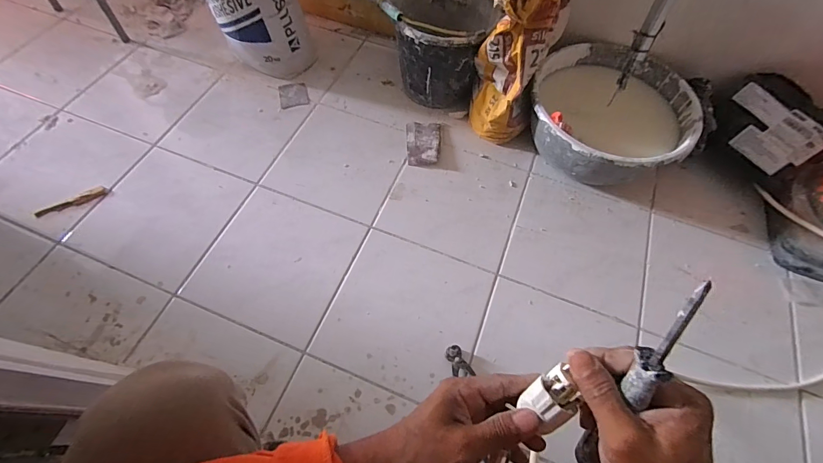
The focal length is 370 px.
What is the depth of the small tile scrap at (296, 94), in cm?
105.3
